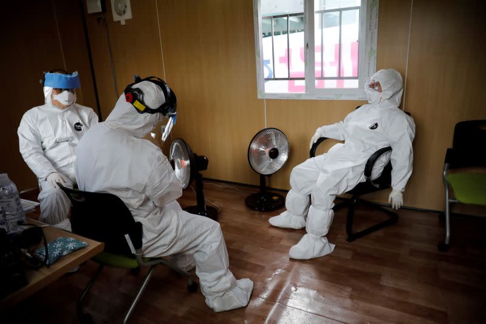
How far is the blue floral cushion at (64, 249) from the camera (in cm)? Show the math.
Opposite edges: (45, 264), (86, 242)
Actual span ≈ 18.0 cm
Apparent span = √((86 - 45)² + (264 - 242)²) = 47 px
Focal length ≈ 330 px
Depth = focal length × actual span / apparent span = 330 × 18.0 / 47 = 126.4 cm
